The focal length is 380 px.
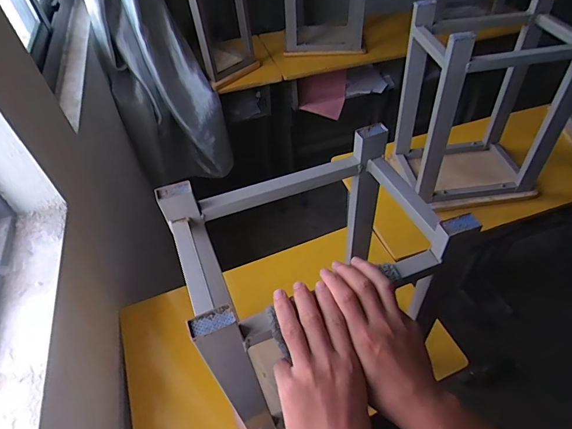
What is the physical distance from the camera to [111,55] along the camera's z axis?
1.28 m

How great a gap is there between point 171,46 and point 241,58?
0.28 m

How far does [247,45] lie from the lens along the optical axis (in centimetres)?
146.7

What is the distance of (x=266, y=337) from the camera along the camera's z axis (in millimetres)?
356

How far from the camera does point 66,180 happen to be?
0.80 metres

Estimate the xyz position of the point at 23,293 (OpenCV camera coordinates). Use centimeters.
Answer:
(-38.9, 11.8, 57.3)

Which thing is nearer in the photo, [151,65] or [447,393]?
[447,393]

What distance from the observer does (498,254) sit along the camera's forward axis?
146.3cm

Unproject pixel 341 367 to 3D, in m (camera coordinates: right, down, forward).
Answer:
(0.049, 0.135, 0.326)

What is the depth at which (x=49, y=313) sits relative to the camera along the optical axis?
550mm

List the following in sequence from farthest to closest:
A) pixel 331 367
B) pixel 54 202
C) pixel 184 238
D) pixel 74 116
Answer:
pixel 74 116 > pixel 54 202 > pixel 184 238 > pixel 331 367

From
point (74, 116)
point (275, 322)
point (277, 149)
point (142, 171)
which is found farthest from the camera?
point (277, 149)

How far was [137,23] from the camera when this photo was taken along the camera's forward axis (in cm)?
123.0

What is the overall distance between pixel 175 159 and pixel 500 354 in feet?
4.65

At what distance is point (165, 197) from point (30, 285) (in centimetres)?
30.9

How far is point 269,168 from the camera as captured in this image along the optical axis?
6.579 feet

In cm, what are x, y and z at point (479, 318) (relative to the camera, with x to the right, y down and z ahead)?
(74.1, 40.1, 139.6)

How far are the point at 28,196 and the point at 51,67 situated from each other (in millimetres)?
522

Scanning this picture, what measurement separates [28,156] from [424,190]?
2.621 ft

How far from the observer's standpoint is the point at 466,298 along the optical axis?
56.34 inches

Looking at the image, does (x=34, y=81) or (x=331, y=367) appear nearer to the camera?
(x=331, y=367)

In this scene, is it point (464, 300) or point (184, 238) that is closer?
point (184, 238)

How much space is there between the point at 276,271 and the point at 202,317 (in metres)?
0.52
